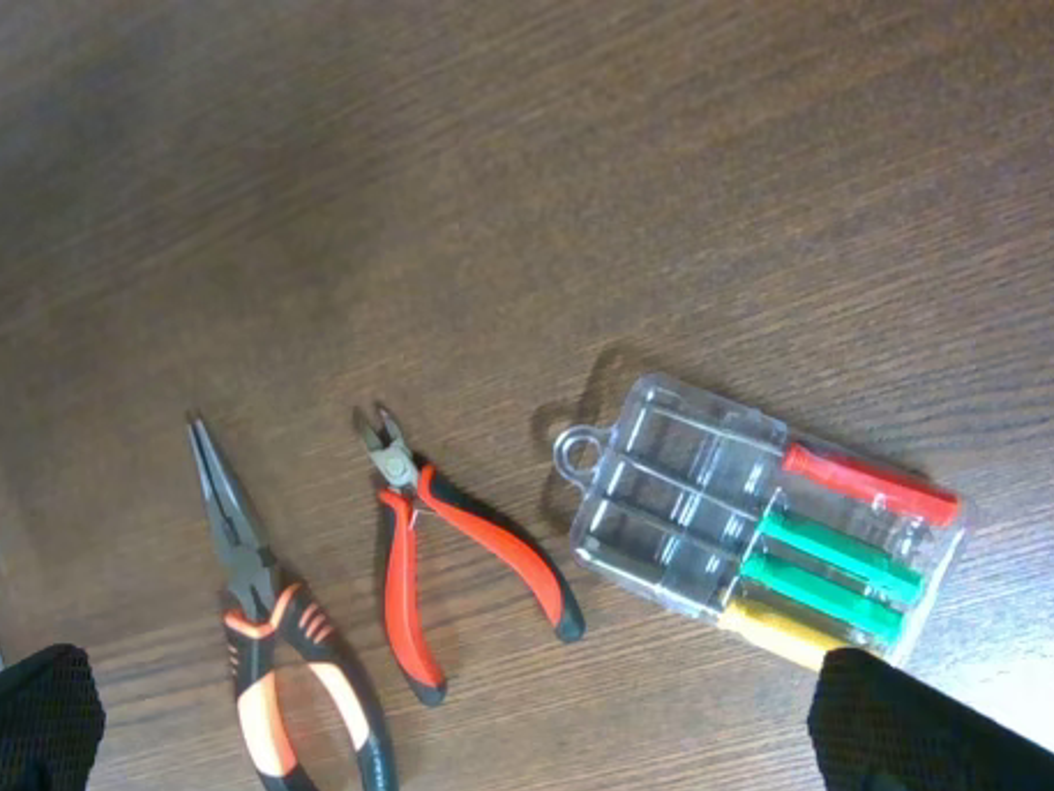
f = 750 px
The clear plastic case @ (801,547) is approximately 6.9 centimeters in width.
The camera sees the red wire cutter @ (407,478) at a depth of 27.7 centimeters.
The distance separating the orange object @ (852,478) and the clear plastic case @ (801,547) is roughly 2.8 centimeters.
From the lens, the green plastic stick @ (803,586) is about 24.4 centimeters away.
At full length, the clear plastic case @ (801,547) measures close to 13.3 centimeters.
